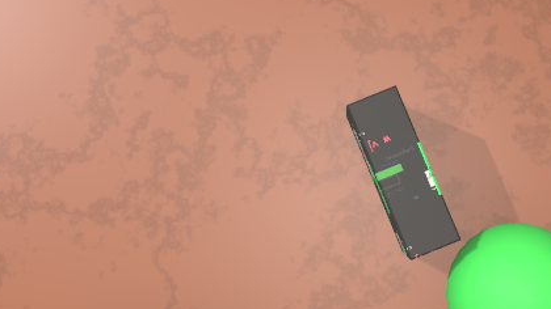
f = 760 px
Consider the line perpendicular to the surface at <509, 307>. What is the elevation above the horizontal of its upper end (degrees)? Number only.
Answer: 69
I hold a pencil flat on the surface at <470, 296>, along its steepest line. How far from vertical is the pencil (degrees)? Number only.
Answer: 38
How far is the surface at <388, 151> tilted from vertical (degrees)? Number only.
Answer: 90
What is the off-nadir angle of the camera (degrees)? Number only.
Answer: 6
